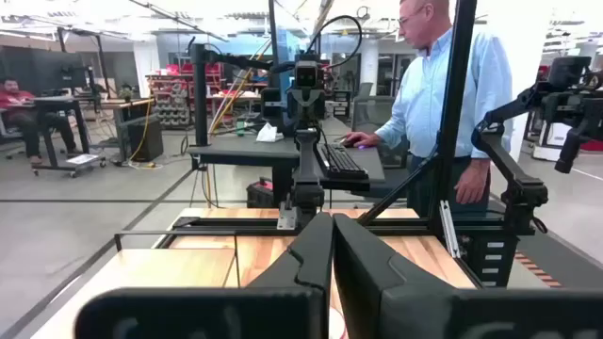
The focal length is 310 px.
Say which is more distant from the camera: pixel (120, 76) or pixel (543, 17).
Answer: pixel (120, 76)
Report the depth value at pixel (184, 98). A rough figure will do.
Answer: 3.7 m
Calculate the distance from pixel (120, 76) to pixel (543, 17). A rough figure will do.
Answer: 4.4 m
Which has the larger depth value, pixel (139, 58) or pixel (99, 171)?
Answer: pixel (139, 58)
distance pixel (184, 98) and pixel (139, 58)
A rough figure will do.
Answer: 0.7 m
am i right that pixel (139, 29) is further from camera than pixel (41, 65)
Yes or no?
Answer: yes
